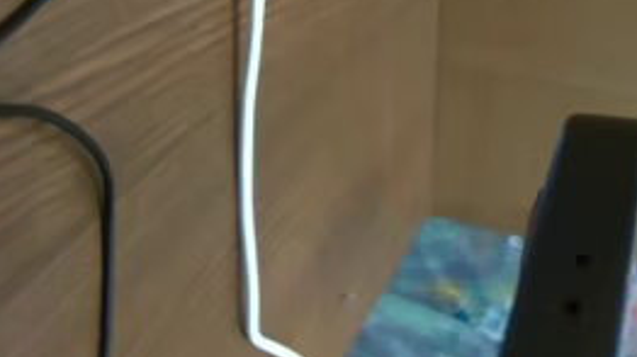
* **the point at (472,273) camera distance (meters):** 1.040
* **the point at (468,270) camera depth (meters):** 1.041
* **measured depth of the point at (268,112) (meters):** 0.547
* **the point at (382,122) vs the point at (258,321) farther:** point at (382,122)
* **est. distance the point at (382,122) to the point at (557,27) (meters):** 0.222
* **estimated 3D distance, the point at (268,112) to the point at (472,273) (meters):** 0.572
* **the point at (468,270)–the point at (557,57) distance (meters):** 0.340
